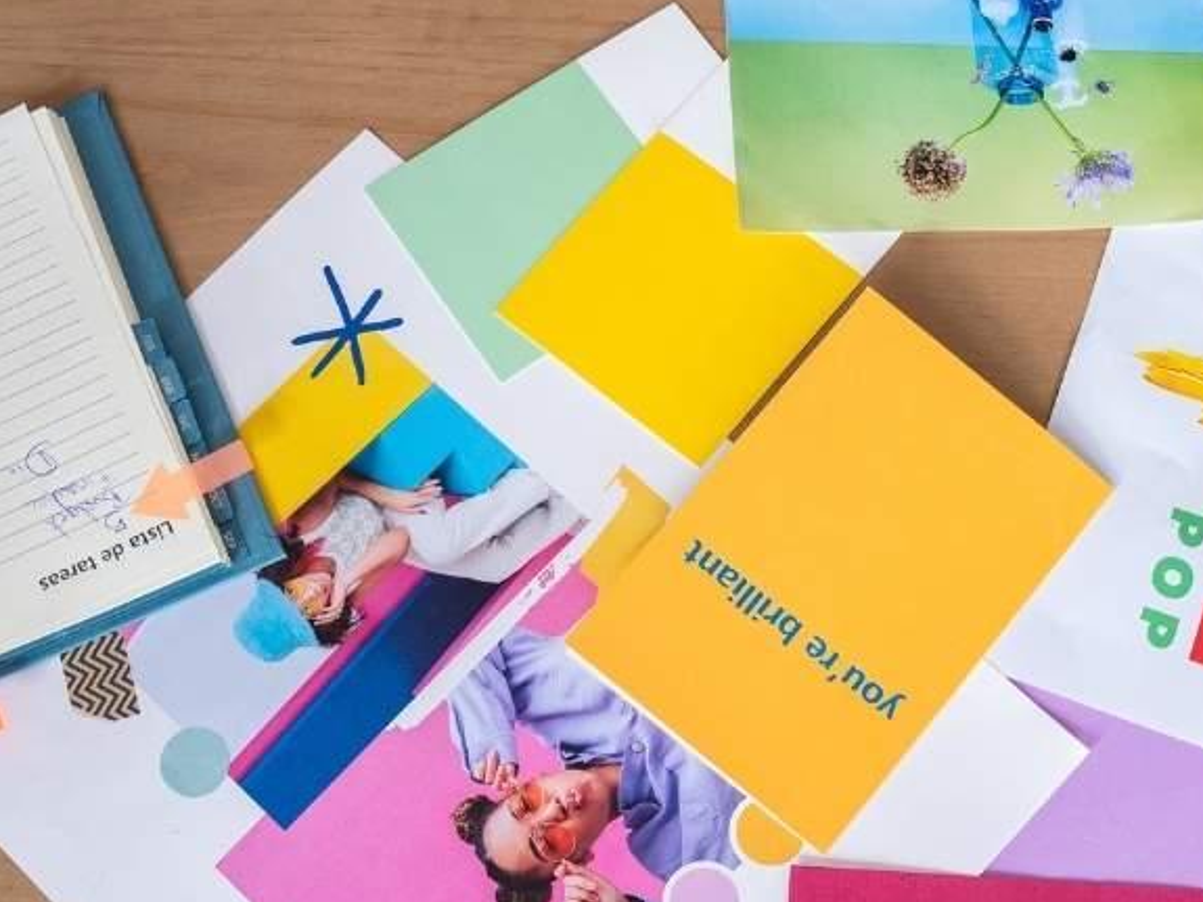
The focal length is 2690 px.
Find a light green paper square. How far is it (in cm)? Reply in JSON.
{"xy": [503, 199], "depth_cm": 100.4}
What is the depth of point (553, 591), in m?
0.976
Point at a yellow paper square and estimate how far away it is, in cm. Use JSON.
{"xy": [840, 570], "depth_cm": 96.5}
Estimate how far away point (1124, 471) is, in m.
0.981
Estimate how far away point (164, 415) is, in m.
0.975
